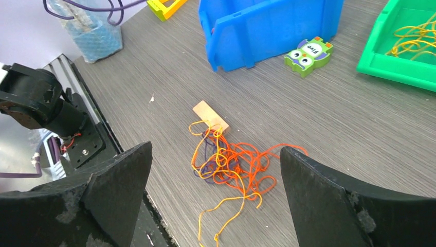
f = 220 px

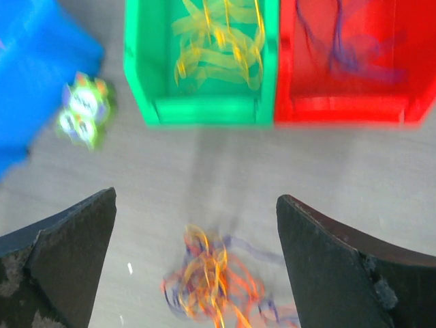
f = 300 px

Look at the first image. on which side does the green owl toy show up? right
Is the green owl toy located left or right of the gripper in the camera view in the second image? left
